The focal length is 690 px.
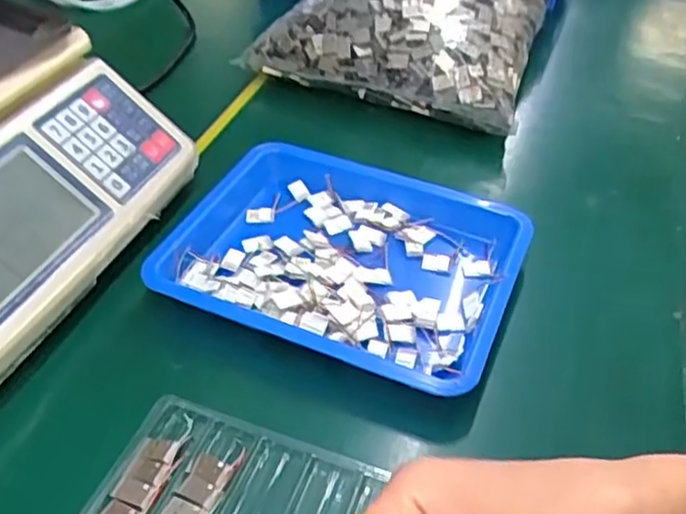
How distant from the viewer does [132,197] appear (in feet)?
1.51

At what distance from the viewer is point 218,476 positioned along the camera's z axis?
1.133 ft

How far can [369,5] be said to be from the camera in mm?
598

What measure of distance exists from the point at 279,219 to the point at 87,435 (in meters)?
0.20

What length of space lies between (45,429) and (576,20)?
31.80 inches

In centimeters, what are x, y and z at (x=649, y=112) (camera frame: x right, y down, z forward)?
(27.8, -13.1, 62.6)

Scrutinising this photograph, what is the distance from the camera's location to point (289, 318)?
16.42 inches

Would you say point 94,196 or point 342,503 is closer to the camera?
point 342,503

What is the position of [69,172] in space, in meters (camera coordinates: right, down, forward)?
(-0.174, -0.054, 0.440)

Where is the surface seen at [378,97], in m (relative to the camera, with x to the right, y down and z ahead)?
(0.031, -0.140, 0.606)

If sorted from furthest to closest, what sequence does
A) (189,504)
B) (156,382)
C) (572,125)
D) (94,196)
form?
(572,125), (94,196), (156,382), (189,504)

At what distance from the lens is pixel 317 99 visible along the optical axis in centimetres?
62.3

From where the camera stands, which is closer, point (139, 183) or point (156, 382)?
point (156, 382)

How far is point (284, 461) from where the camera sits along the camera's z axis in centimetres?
35.8

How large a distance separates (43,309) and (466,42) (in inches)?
15.34

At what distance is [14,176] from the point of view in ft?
1.38

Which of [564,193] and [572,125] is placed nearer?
[564,193]

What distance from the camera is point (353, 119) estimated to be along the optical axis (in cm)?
62.5

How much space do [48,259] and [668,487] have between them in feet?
1.12

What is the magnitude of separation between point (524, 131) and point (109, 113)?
345 mm

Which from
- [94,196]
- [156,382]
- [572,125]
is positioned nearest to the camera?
[156,382]

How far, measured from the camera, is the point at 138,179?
468 millimetres

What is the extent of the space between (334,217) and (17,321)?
0.713ft
